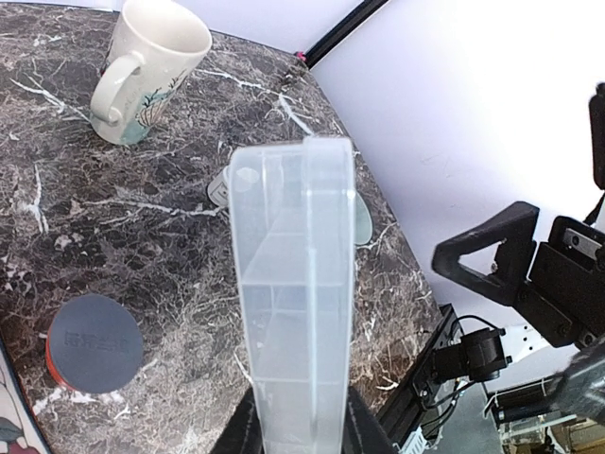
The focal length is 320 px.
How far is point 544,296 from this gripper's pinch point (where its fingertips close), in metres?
0.162

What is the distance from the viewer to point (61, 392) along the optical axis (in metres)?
0.180

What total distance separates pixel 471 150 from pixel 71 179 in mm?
704

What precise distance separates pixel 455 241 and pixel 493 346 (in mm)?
389

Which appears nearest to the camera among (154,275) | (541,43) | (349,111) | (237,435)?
(237,435)

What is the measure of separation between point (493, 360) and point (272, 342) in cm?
50.7

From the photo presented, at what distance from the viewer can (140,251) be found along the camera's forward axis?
281mm

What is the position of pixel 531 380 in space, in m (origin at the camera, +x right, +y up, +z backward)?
(0.575, -0.369, -0.580)

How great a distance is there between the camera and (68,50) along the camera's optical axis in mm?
299

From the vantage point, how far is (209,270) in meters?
0.324

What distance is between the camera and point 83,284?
0.756 feet

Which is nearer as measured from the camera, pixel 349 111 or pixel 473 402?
pixel 473 402

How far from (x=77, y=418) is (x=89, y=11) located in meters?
0.517

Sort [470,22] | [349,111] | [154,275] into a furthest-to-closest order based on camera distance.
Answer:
1. [349,111]
2. [470,22]
3. [154,275]

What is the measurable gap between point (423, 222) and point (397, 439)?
481 millimetres

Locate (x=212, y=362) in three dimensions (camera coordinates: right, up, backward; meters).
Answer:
(-0.077, -0.126, -0.280)

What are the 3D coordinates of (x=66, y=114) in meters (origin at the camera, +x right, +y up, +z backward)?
(-0.244, 0.121, -0.274)

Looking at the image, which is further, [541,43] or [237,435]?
[541,43]

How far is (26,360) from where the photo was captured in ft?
0.561

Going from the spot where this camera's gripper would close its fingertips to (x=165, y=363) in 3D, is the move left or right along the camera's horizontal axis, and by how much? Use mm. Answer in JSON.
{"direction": "left", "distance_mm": 114}

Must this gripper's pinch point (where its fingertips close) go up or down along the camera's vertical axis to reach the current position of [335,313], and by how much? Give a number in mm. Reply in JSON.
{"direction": "up", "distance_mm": 38}

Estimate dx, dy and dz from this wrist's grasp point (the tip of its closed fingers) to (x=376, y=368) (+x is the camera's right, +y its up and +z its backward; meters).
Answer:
(0.116, -0.147, -0.335)

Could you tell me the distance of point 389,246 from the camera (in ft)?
1.994

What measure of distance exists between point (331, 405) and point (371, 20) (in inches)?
34.31

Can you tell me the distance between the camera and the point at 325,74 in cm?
81.1

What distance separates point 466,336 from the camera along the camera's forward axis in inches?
18.33

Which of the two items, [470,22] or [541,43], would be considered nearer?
[541,43]
